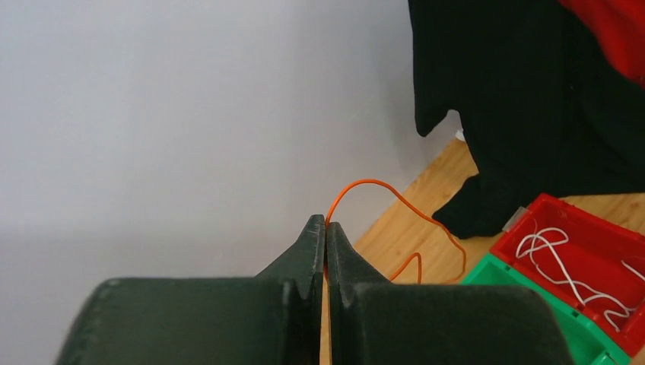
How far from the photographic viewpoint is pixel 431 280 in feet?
1.896

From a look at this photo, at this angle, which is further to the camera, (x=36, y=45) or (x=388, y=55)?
(x=388, y=55)

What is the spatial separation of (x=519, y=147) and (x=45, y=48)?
632 millimetres

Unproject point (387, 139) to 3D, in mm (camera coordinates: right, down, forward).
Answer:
(115, -90, 636)

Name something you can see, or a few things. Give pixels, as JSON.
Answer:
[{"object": "thin orange cable", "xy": [380, 183]}]

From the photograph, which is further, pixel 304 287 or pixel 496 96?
pixel 496 96

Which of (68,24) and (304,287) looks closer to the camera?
(304,287)

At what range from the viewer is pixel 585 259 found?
0.467m

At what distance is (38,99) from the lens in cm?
36.3

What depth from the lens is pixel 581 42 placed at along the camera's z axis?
0.437m

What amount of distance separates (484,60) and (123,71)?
46.1cm

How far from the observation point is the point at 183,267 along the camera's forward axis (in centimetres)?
54.1

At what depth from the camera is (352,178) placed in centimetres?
63.6

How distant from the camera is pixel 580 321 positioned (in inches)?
14.74

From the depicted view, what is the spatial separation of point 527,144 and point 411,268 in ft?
0.941

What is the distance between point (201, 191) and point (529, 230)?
0.497 m

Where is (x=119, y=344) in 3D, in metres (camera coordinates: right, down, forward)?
(-0.020, 0.015, 0.030)

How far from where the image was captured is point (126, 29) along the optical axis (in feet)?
1.226
